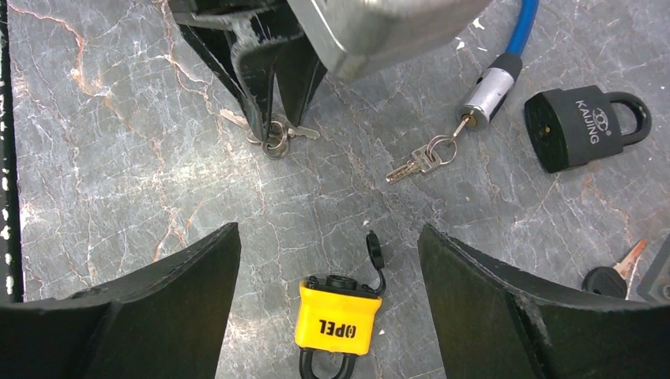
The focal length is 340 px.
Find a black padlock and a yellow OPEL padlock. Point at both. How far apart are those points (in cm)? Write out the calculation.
Black padlock: pixel (573, 128), depth ≈ 22.7 cm
Yellow OPEL padlock: pixel (340, 303), depth ≈ 19.7 cm
Gap in the image plane ≈ 18.9 cm
Depth gap = 22.7 - 19.7 = 3.0 cm
Distance = sqrt(gap in the image plane^2 + depth gap^2) = sqrt(18.9^2 + 3.0^2) = 19.1 cm
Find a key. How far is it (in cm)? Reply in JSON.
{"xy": [419, 165], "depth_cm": 24.1}
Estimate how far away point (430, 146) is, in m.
0.245
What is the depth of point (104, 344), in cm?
6.0
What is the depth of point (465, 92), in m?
0.259
